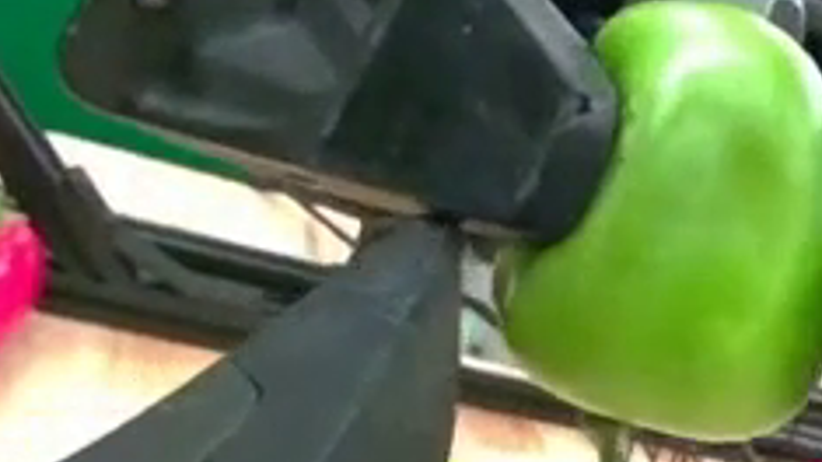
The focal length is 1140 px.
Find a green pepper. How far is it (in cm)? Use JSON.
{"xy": [673, 309], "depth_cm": 9.8}
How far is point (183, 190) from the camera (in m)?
0.67
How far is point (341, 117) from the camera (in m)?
0.11
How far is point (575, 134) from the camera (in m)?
0.10
